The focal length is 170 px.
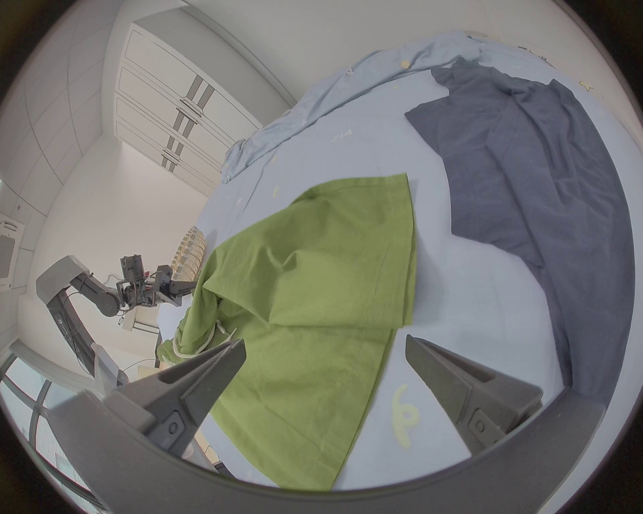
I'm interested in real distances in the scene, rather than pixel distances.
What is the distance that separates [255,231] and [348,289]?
13.3 cm

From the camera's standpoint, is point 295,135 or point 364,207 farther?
point 295,135

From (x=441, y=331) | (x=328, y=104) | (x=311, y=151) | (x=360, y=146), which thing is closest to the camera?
(x=441, y=331)

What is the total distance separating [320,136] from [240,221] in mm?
319

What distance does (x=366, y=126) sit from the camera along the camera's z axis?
0.30m

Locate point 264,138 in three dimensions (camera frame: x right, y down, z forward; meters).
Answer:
(-0.251, -0.530, 0.661)

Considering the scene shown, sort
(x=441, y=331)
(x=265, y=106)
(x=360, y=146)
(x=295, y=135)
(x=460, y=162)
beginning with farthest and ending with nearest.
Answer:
1. (x=265, y=106)
2. (x=295, y=135)
3. (x=360, y=146)
4. (x=460, y=162)
5. (x=441, y=331)

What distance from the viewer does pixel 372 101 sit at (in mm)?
345

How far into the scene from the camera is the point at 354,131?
0.32m

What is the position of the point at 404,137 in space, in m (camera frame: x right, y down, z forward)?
(0.135, -0.191, 0.226)

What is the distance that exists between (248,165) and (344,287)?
0.85 metres

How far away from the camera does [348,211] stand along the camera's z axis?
200 mm

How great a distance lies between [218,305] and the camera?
0.25 m

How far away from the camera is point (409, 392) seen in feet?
0.34

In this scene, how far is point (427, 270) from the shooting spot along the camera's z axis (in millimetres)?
139

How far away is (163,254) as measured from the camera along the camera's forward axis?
2143 millimetres

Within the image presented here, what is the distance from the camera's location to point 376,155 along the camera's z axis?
245 millimetres

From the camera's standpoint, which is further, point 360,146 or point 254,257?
point 360,146

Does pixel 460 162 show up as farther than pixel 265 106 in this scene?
No

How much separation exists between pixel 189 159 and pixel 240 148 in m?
1.03

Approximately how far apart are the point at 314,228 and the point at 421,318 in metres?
0.15

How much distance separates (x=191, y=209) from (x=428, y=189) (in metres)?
2.80

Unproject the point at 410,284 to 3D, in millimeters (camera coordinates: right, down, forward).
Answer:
(69, 21, 121)
